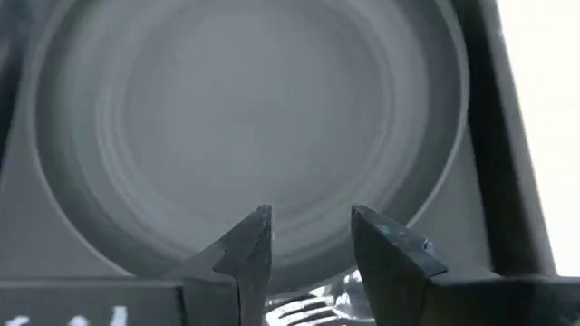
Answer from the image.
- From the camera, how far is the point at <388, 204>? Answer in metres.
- It's 0.17 m away.
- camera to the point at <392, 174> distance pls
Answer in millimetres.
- I'd estimate 172 mm.
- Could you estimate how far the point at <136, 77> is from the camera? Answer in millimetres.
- 202 mm, roughly.
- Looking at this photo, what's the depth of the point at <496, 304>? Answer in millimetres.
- 43 mm.
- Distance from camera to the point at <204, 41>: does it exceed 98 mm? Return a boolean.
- True
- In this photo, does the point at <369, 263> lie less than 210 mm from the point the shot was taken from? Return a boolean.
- True
